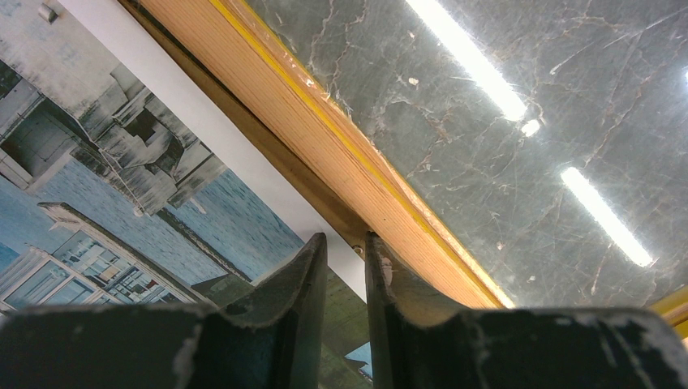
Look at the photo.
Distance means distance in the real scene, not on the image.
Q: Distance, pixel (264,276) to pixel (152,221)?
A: 51 mm
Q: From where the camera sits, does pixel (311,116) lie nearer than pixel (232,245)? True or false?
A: true
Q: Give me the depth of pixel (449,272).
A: 161 mm
